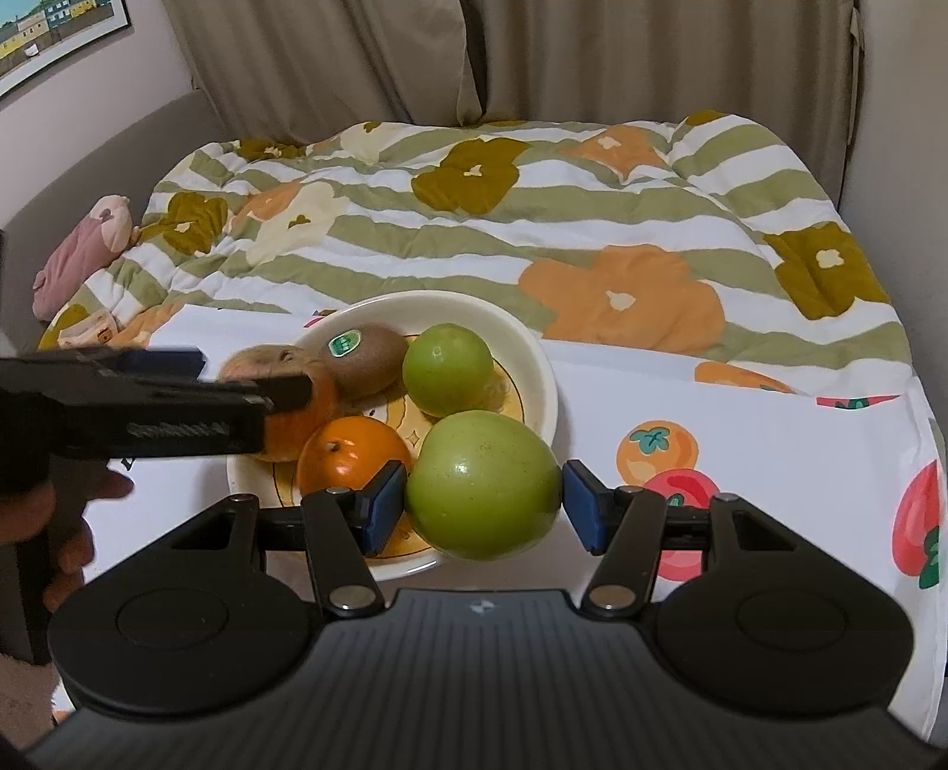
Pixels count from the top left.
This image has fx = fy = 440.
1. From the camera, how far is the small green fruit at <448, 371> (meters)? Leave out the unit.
0.238
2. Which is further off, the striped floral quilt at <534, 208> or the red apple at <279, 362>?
striped floral quilt
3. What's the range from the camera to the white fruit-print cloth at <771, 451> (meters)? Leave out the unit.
0.213
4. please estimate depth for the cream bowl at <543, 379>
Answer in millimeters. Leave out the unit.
236
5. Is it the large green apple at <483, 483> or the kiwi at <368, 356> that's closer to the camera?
large green apple
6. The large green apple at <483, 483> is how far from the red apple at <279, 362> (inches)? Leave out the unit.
6.3
